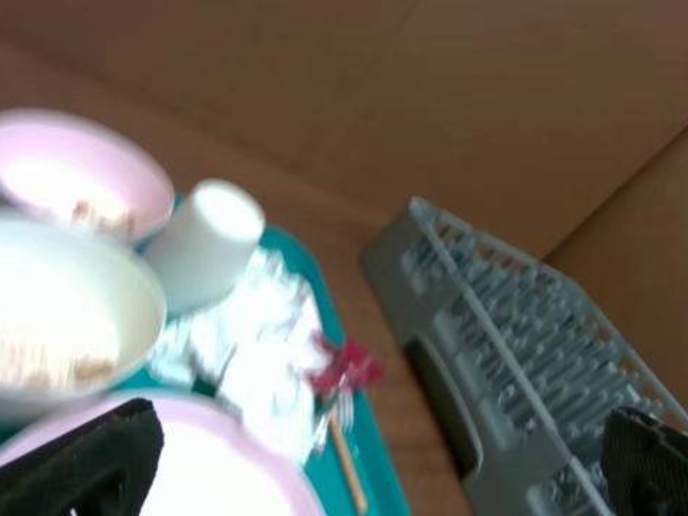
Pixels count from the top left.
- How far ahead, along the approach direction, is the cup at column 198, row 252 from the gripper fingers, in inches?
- ~8.6 inches.
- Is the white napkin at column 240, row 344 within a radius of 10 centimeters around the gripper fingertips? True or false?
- False.
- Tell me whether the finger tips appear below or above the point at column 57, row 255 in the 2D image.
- Below.
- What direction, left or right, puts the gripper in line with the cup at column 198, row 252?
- Left.
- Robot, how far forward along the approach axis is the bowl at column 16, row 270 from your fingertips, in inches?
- ~6.0 inches.
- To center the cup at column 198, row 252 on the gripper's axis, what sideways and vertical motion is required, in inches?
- Left 5.0 inches / down 2.5 inches.
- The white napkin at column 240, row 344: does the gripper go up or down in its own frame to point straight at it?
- Down.
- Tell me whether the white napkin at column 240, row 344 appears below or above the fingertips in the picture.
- Above.
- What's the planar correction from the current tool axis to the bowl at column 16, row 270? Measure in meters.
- Left 0.200 meters / down 0.044 meters.
